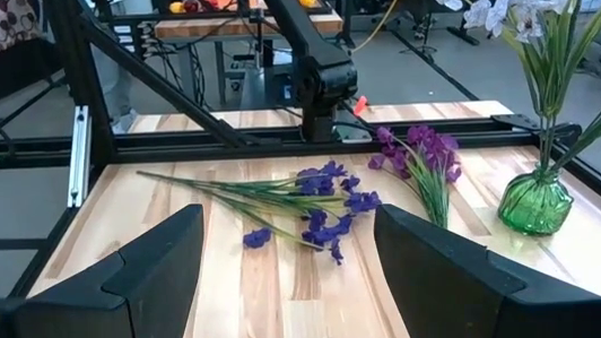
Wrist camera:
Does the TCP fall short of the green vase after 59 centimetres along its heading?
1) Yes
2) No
2
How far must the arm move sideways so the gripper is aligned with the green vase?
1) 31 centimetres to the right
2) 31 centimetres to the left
1
